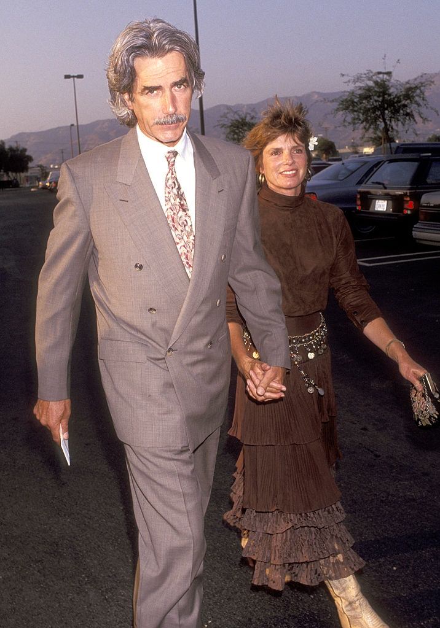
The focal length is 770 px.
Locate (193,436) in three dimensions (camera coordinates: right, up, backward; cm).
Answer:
(-9, -41, -258)

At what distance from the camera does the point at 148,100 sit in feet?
8.29

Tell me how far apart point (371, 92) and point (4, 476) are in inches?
1534

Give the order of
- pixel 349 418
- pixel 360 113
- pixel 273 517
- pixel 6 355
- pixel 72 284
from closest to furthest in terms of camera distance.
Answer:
pixel 72 284, pixel 273 517, pixel 349 418, pixel 6 355, pixel 360 113

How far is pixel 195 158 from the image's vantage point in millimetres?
2623

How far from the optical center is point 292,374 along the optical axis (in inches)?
126

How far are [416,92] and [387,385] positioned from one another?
124 ft

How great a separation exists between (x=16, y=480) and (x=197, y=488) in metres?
2.45

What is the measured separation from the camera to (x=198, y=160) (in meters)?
2.62

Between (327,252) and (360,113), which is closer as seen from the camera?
(327,252)

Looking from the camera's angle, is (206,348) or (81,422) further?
(81,422)

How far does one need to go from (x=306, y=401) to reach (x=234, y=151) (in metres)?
1.09

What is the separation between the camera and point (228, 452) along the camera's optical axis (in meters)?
5.06

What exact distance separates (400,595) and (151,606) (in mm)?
1297

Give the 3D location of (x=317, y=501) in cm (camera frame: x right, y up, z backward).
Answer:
(39, -75, -311)

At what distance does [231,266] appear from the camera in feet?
9.40

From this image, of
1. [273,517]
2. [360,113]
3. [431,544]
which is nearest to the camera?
[273,517]

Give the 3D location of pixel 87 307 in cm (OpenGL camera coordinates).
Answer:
(-177, 8, -1031)

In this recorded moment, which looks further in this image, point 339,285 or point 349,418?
point 349,418

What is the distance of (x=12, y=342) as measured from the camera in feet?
27.6

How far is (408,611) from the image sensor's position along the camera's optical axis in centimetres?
320

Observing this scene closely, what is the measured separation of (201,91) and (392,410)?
3739 millimetres

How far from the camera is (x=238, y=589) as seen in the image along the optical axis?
3.41 m
